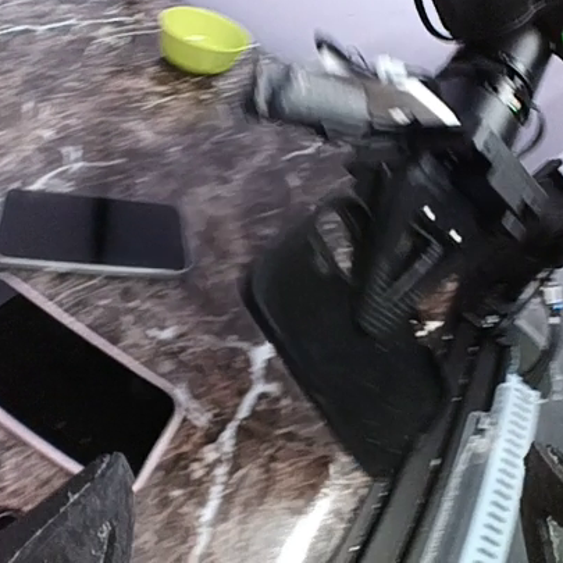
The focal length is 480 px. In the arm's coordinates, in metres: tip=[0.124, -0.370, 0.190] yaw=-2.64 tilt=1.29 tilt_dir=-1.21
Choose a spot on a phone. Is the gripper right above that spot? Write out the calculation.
Phone: at (53, 376)
Spot straight below the gripper: below the picture
Gap right in the picture ≈ -0.087 m
Gap up in the picture ≈ 0.087 m
Picture right, in the arm's axes = (cos(yaw), sin(yaw)) = (cos(-2.64), sin(-2.64)) = (-0.877, -0.481)
Picture up, in the arm's axes = (-sin(yaw), cos(yaw)) = (0.481, -0.877)
Move = gap right × picture right + gap up × picture up = -0.087 × (-0.877, -0.481) + 0.087 × (0.481, -0.877) = (0.118, -0.034) m
Target = tip + move = (0.124, -0.370) + (0.118, -0.034) = (0.242, -0.404) m
Distance to move = √(0.118² + (-0.034)²) = 0.123 m
Lined up (within 0.02 m)? 0.123 ≥ 0.02, so no
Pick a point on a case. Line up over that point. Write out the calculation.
Case: at (330, 356)
Spot straight below the gripper: below the picture
Gap right in the picture ≈ 0.041 m
Gap up in the picture ≈ 0.092 m
Picture right, in the arm's axes = (cos(yaw), sin(yaw)) = (cos(-2.64), sin(-2.64)) = (-0.877, -0.481)
Picture up, in the arm's axes = (-sin(yaw), cos(yaw)) = (0.481, -0.877)
Move = gap right × picture right + gap up × picture up = 0.041 × (-0.877, -0.481) + 0.092 × (0.481, -0.877) = (0.008, -0.100) m
Target = tip + move = (0.124, -0.370) + (0.008, -0.100) = (0.132, -0.470) m
Distance to move = √(0.008² + (-0.100)²) = 0.100 m
Already lined up (within 0.02 m)? 0.100 ≥ 0.02, so no
